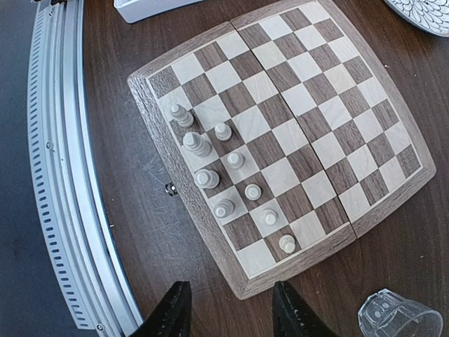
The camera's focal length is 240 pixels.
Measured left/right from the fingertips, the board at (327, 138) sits 0.101 m to the right.
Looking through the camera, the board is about 0.231 m away.
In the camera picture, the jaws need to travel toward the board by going up.
